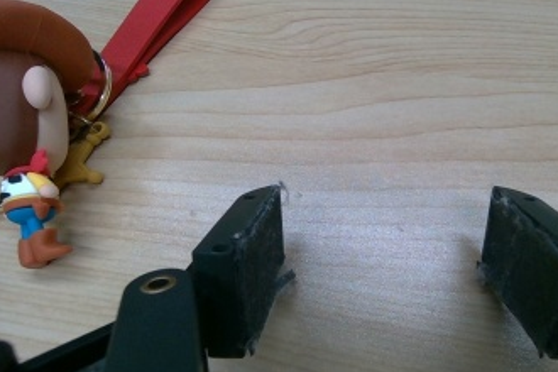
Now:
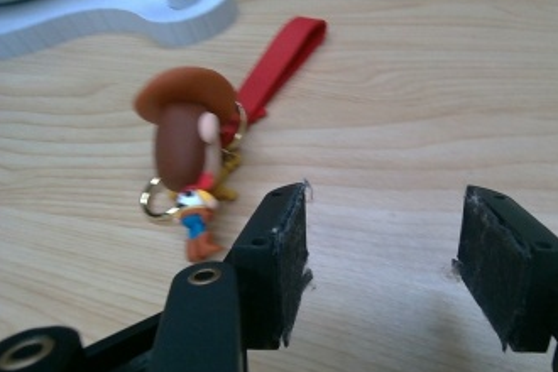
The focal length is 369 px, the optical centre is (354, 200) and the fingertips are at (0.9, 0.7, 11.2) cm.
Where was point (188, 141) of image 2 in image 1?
[8, 106]
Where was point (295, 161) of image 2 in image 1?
[182, 131]
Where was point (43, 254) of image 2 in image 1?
out of view
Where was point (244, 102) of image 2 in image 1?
[116, 56]
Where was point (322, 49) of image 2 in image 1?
out of view
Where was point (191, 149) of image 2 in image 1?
[14, 118]
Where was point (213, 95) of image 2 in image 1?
[51, 43]
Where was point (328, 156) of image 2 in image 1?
[225, 124]
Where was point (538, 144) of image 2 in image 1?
[472, 107]
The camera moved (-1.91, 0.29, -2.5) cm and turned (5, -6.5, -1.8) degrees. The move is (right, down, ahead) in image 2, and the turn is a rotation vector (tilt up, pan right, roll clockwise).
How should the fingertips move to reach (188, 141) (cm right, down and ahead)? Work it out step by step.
Match in image 1: (8, 106)
Lens distortion: small
Corrected for the turn = (8, 106) rotated by (-5, 6.5, 1.8) degrees = (87, 137)
Parallax in x = 87 - 188 = -101 px
Pixels from centre = 87 - 354 = -267 px
Depth = (focal length * move right - pixels from centre * move ahead) / parallax = (369 * (-1.91) - (-267) * (-2.5)) / (-101) = (-704.79 - 667.5) / (-101) = -1372.29 / (-101) = 13.6 cm
Right of the camera = (x - centre x) * depth / focal length = (188 - 354) * 13.6 / 369 = -6.1 cm
Down from the camera = (y - centre y) * depth / focal length = (141 - 200) * 13.6 / 369 = -2.2 cm
Offset = (right, down, depth) - fingertips = (-6.1, -2.2, 13.6) - (0.9, 0.7, 11.2) = (-7.0, -2.9, 2.4) cm
If I closed now, would that point be between the fingertips? no
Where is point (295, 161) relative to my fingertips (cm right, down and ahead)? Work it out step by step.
Match in image 1: (182, 131)
Lens distortion: small
Corrected for the turn = (182, 131) rotated by (-5, 6.5, 1.8) degrees = (234, 162)
Parallax in x = 234 - 295 = -61 px
Pixels from centre = 234 - 354 = -120 px
Depth = (focal length * move right - pixels from centre * move ahead) / parallax = (369 * (-1.91) - (-120) * (-2.5)) / (-61) = (-704.79 - 300) / (-61) = -1004.79 / (-61) = 16.5 cm
Right of the camera = (x - centre x) * depth / focal length = (295 - 354) * 16.5 / 369 = -2.6 cm
Down from the camera = (y - centre y) * depth / focal length = (161 - 200) * 16.5 / 369 = -1.7 cm
Offset = (right, down, depth) - fingertips = (-2.6, -1.7, 16.5) - (0.9, 0.7, 11.2) = (-3.5, -2.4, 5.3) cm
If I closed now, would that point be between the fingertips? no
